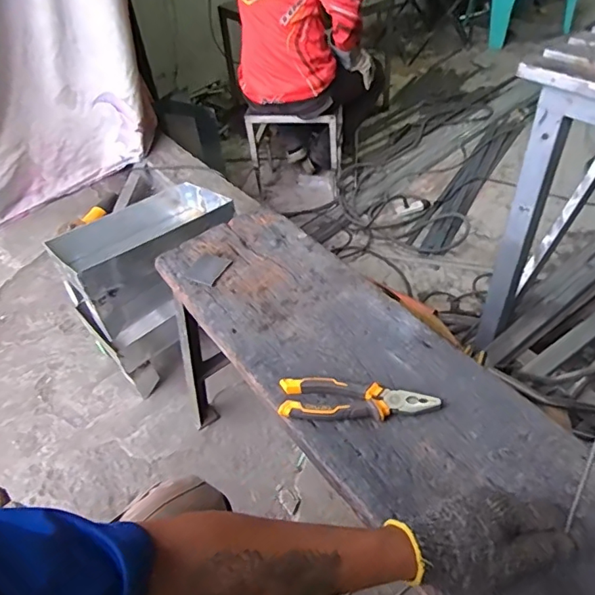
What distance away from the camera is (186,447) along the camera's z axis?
1.051m

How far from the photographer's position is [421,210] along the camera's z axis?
2.023 meters

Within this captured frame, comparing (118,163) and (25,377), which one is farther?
(118,163)

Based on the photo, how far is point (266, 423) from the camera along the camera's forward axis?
106.5 cm

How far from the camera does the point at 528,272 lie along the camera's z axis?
4.306ft

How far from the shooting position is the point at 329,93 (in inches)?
70.09

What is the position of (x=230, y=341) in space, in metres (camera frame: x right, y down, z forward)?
(-0.098, 0.065, 0.726)

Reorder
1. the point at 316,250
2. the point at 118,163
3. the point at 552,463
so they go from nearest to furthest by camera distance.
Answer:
the point at 552,463 → the point at 316,250 → the point at 118,163

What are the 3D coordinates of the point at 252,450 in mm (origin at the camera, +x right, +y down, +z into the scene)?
(-94, 319, 1032)

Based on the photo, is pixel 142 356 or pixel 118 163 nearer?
pixel 142 356

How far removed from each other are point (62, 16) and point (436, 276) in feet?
4.734

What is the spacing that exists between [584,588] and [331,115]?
5.495 feet

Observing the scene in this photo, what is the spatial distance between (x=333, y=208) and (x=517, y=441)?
1.591 m

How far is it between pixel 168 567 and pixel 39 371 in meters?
1.054

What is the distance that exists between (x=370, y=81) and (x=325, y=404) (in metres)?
1.606

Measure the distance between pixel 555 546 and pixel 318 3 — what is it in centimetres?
163.9

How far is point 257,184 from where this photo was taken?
88.14 inches

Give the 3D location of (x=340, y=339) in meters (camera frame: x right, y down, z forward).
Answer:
(0.062, 0.060, 0.706)

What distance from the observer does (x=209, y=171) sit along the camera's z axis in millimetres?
1630

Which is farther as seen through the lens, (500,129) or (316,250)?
(500,129)

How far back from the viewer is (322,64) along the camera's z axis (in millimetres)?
1717

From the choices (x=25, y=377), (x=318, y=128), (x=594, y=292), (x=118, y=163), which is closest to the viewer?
(x=25, y=377)

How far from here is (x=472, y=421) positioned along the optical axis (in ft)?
1.947
